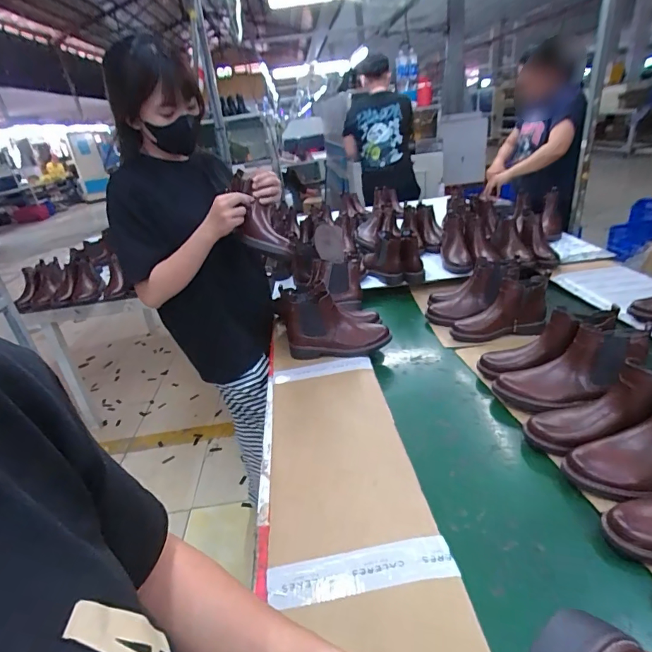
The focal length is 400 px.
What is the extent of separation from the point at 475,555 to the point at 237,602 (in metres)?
0.41

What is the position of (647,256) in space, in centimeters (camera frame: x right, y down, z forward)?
(180.2, -39.0, 225.4)

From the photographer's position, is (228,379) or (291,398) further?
(228,379)

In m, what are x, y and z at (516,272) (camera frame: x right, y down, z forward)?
(0.555, -0.155, 1.170)

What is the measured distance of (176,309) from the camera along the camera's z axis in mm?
1108

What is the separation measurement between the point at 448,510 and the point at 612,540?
221mm

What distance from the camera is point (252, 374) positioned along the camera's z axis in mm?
1154

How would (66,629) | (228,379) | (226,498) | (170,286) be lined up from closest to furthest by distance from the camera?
(66,629) → (170,286) → (228,379) → (226,498)

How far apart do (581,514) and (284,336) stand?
2.860ft

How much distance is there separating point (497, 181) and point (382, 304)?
1.29m

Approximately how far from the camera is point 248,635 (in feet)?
1.01

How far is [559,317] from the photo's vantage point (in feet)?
2.84

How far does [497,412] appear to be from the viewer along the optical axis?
0.85 metres

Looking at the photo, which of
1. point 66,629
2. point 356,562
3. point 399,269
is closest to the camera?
point 66,629

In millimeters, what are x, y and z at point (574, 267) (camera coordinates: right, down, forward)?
(898, -213, 1455)

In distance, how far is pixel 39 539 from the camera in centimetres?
18.4

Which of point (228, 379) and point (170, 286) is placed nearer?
point (170, 286)

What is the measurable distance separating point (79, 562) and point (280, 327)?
1.09 meters

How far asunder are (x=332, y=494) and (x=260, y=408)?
0.55 metres

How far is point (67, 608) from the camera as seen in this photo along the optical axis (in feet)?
0.58

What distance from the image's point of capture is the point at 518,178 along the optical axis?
6.874ft

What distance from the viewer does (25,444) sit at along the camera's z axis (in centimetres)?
19.8
